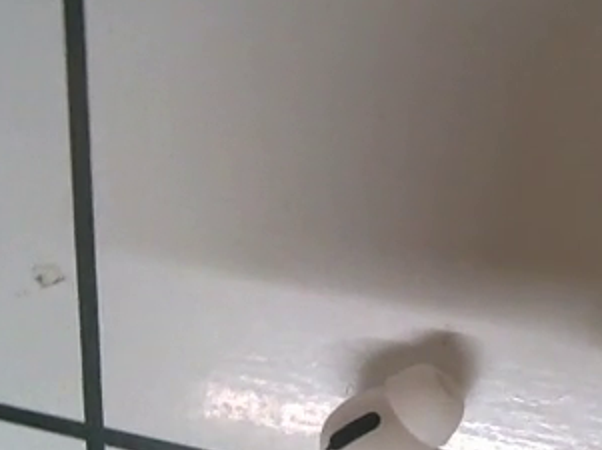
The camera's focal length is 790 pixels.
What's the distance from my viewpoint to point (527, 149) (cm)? 10.9 centimeters
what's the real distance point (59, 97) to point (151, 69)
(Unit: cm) 1.8 centimeters
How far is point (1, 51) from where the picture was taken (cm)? 13.6 centimeters
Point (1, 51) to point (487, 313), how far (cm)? 8.9 centimeters
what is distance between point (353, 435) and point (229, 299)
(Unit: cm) 3.1 centimeters
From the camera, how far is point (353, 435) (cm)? 11.9 centimeters
